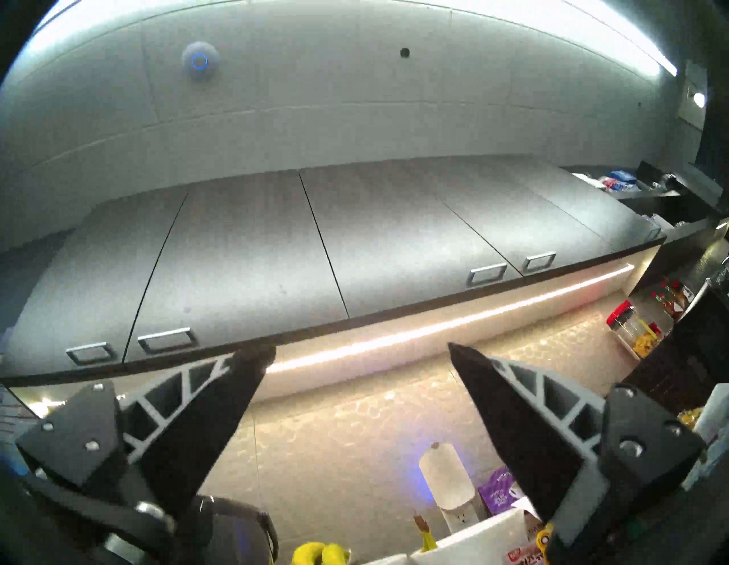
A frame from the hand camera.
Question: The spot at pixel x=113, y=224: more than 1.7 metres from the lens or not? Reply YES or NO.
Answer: NO

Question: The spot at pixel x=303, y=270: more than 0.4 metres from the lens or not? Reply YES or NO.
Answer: YES

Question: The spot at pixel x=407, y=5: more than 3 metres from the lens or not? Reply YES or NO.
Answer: NO

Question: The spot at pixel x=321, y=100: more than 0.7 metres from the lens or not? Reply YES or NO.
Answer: YES

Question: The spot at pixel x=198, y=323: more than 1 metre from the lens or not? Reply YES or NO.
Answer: NO

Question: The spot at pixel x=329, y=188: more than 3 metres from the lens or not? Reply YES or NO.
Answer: NO

